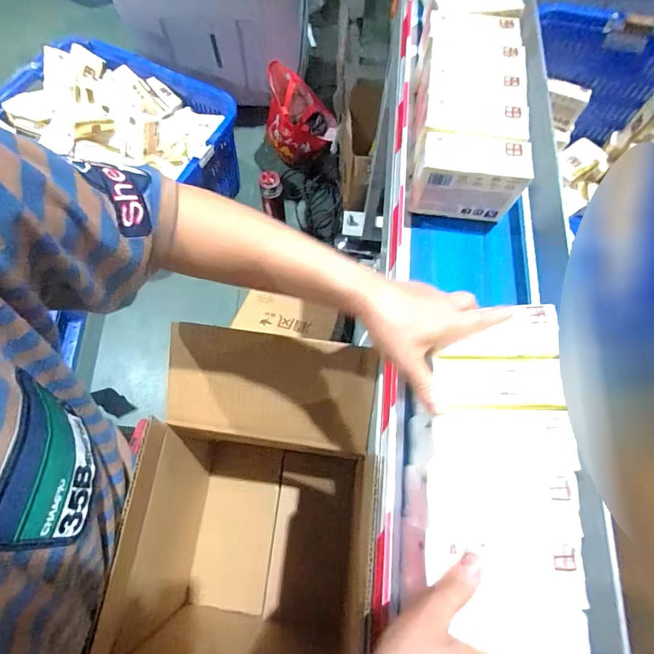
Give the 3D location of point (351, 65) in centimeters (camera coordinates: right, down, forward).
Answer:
(7.1, -77.1, 112.8)

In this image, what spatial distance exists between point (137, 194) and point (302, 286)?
0.138 metres

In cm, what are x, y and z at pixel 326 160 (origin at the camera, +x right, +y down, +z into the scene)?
(-0.3, -64.1, 147.7)

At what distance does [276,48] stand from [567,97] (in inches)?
39.20

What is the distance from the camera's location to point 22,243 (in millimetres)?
211

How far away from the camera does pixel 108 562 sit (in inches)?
12.09

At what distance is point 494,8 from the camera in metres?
0.529

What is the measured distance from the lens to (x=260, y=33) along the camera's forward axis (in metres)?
1.341

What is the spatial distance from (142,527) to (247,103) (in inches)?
64.45

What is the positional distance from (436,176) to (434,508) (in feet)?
1.137

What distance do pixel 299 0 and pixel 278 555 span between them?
5.129ft

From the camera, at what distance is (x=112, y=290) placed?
29.3 centimetres

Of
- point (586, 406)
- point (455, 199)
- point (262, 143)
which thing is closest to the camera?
point (455, 199)

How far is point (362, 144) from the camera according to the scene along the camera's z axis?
1343mm

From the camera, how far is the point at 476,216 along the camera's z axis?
1.602ft

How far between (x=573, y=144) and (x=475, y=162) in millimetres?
842

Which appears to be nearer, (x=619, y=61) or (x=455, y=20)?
(x=455, y=20)

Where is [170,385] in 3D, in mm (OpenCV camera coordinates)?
(-196, 73, 480)

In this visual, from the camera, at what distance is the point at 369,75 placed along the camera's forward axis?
112.3 cm

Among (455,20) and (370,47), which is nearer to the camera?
(455,20)

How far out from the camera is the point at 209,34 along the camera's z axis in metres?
1.348

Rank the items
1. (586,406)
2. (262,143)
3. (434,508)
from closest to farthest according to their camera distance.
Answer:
(434,508) < (586,406) < (262,143)

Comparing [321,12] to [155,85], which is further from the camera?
[321,12]
